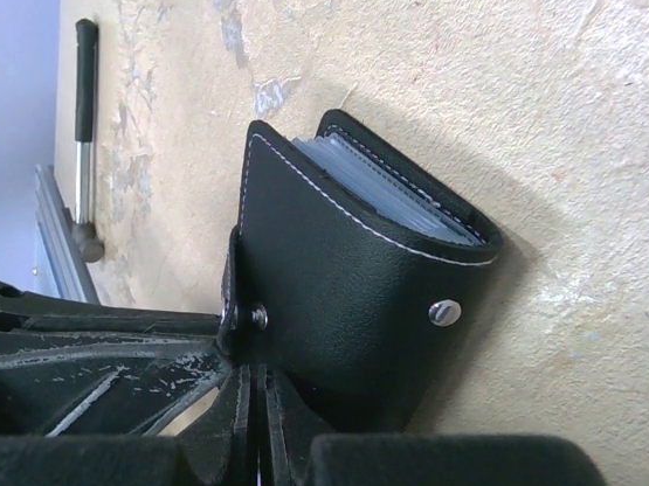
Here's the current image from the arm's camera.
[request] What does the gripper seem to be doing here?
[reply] It seems to be grasping a black card holder, either to pick it up or to put it down.
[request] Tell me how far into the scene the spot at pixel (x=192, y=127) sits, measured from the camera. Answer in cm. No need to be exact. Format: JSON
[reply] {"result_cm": 23}
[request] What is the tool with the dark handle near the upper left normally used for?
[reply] Hitting things, such as nails.
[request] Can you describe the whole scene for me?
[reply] A black gripper is at a black card holder with pale stitching, metal snaps and clear plastic sleeves inside. It is over a worn beige surface with patches of flaking. A hammer with a dark handle lies near the upper left, next to a bluish area at the edge of the view.
